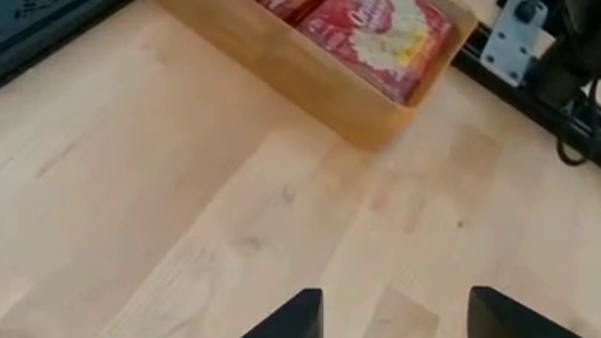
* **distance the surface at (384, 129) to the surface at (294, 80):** 84 millimeters
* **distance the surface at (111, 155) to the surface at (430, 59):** 269 millimeters
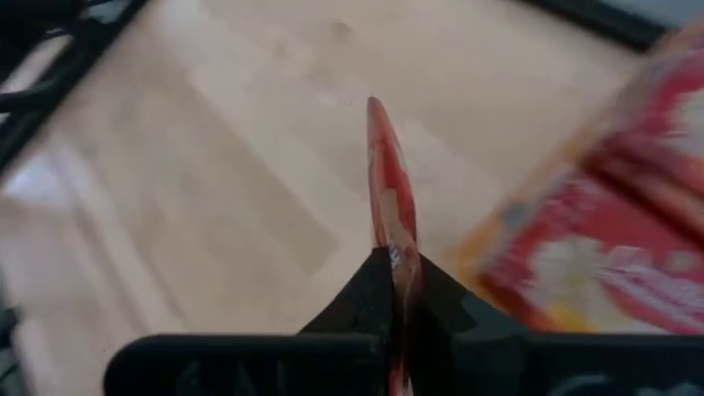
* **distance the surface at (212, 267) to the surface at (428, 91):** 303 millimeters
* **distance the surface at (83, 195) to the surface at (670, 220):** 669 millimeters
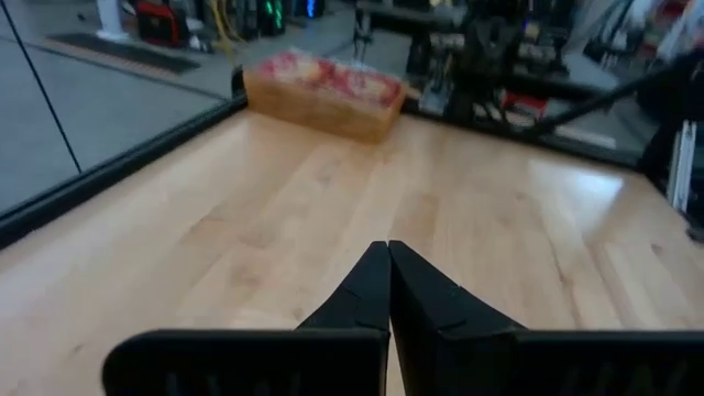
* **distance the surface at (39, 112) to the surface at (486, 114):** 2708 millimeters
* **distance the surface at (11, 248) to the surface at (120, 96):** 2754 millimeters
